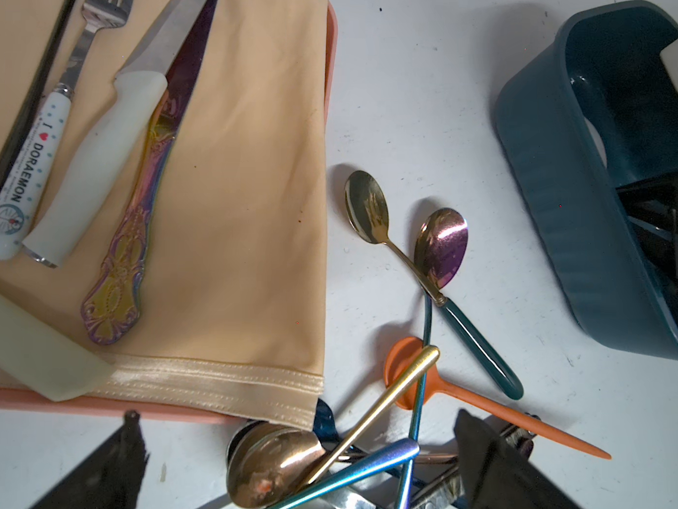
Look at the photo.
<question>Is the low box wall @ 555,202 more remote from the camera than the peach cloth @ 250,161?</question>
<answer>Yes.</answer>
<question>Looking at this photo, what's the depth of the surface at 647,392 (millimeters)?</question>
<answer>Estimated at 319 mm.</answer>
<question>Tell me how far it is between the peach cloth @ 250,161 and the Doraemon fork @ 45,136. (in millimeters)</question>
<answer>About 103 mm apart.</answer>
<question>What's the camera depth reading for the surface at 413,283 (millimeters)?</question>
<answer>Somewhere near 240 mm.</answer>
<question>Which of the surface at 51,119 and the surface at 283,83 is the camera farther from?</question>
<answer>The more distant is the surface at 283,83.</answer>
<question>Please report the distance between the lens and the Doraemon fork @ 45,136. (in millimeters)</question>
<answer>Roughly 147 mm from the viewpoint.</answer>
